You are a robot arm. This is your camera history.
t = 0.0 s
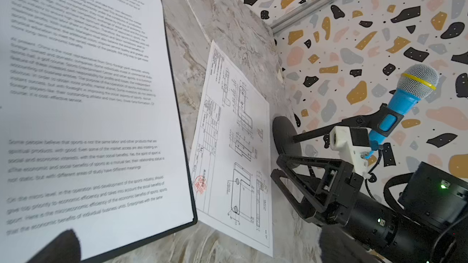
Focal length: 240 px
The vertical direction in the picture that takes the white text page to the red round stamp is down.
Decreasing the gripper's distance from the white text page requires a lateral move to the left.
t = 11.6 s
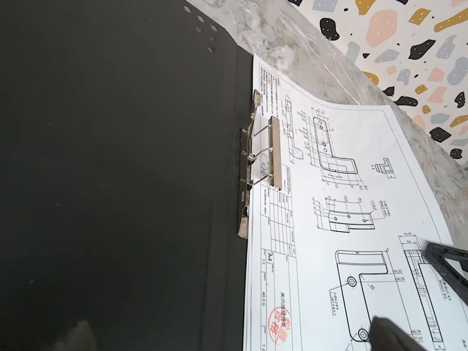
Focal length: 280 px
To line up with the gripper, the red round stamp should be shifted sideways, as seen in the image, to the left.
